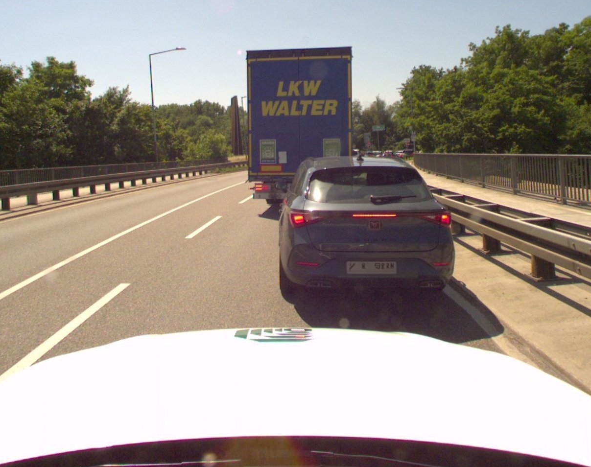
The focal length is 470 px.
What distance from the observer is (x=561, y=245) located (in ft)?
14.0

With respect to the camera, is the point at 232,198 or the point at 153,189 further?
the point at 153,189

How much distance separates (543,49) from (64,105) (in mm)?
58099

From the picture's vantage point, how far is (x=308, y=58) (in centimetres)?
1108

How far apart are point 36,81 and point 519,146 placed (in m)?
39.4

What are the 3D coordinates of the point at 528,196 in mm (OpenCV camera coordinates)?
(5424, -916, 11535)

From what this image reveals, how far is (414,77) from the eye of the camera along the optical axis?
5766cm

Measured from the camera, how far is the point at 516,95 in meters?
48.2

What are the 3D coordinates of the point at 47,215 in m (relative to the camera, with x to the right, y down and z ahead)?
(-6.42, -0.46, 12.01)

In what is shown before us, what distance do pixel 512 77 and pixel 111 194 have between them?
44.5 m

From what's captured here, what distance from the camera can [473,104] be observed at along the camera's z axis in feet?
151

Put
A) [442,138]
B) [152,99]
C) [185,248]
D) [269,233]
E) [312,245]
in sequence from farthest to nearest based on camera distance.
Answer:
[442,138], [152,99], [269,233], [185,248], [312,245]

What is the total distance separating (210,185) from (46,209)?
33.8 ft

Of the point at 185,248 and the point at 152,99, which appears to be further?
the point at 152,99

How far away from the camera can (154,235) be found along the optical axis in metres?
8.75

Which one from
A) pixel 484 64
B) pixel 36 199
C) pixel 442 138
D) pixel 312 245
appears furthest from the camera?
pixel 484 64

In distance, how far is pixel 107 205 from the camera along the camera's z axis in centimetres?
1443

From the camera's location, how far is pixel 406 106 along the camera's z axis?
6452 centimetres

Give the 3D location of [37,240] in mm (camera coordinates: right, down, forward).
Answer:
(-4655, 118, 8447)

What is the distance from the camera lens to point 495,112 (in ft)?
140

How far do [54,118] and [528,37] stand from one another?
200 feet

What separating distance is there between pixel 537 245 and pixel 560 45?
67.2 m

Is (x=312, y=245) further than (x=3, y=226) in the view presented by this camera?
No
